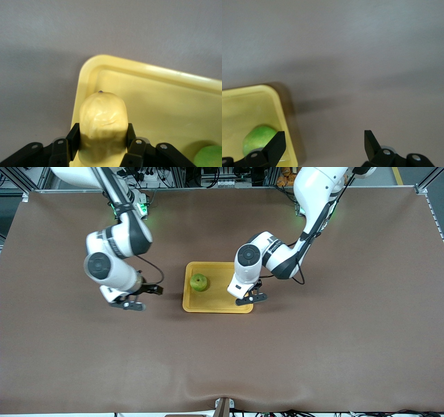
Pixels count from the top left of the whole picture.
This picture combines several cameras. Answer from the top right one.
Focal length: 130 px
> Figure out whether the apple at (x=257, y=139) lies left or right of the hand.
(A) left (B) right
A
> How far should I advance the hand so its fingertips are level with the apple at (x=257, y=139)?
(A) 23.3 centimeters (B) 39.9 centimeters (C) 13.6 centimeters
C
